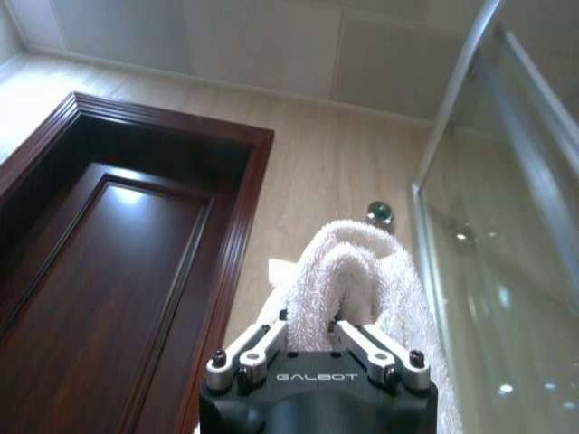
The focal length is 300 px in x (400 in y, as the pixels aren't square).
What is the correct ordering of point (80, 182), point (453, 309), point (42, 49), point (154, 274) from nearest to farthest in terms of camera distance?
point (453, 309), point (154, 274), point (80, 182), point (42, 49)

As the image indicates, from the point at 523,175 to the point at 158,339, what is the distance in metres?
0.886

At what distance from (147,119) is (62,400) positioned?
73.8cm

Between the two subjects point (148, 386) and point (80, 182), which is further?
point (80, 182)

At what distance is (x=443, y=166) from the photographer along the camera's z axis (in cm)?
88.3

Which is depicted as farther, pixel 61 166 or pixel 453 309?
pixel 61 166

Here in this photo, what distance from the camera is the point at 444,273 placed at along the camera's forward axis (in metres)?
0.809

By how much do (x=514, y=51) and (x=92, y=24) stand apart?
151.9 cm

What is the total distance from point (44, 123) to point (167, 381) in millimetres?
879

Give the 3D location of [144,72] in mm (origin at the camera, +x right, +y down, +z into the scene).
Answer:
(-668, -506, 1326)

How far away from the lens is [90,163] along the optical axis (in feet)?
3.814

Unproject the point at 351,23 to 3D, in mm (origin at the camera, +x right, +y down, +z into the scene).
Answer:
(218, -548, 1084)

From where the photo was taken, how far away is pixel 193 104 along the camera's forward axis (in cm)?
122.9

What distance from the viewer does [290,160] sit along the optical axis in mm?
1084

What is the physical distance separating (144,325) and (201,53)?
0.860 metres

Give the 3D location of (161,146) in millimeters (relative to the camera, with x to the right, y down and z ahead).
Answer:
(-508, -219, 1143)

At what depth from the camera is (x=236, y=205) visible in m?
0.936

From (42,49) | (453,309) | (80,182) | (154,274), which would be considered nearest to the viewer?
(453,309)

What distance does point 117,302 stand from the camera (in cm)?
86.9

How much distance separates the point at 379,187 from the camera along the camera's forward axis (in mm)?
1043

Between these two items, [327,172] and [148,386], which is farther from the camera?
[327,172]

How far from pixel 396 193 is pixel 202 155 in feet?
2.396

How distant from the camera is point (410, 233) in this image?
0.936 m
